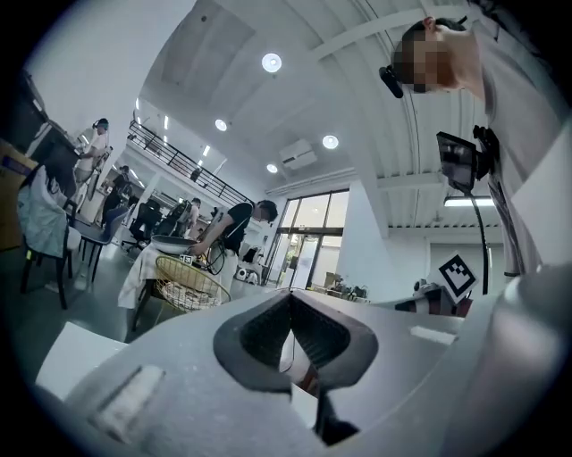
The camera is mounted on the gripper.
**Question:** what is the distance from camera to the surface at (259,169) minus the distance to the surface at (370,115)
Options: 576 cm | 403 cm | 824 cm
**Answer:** 576 cm

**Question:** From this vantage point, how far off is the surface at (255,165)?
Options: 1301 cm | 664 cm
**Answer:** 664 cm

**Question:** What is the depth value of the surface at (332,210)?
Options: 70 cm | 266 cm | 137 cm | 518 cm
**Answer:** 518 cm

